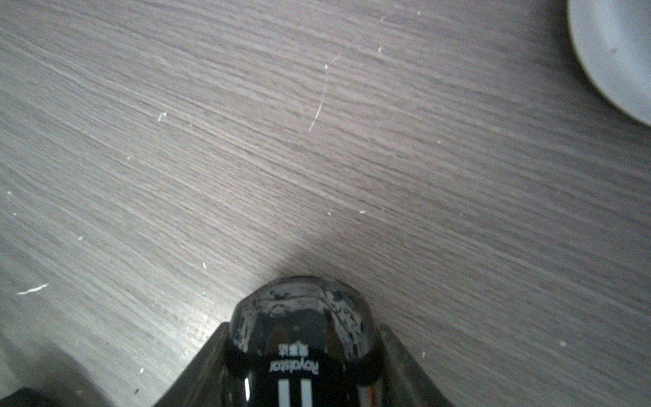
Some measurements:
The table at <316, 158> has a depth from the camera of 0.104 m.
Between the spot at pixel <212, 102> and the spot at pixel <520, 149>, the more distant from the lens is the spot at pixel <212, 102>.
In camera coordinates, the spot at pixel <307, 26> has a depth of 0.107 m.
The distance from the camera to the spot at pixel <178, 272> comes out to 0.115 m.
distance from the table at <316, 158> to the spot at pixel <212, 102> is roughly 0.061 m
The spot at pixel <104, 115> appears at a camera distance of 0.127 m.
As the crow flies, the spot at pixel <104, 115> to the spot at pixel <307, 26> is 0.120 m.
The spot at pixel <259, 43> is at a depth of 0.111 m.
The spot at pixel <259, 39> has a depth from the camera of 0.111 m.
